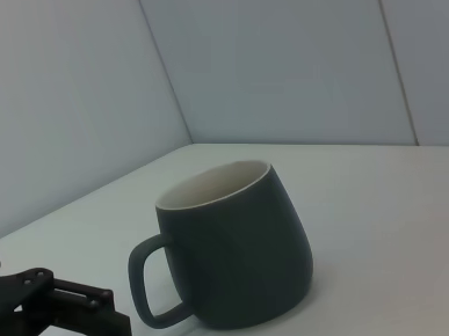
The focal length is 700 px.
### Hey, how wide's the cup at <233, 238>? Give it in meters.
Just about 0.120 m.

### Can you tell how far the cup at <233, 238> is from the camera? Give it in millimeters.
I'd estimate 437 mm.

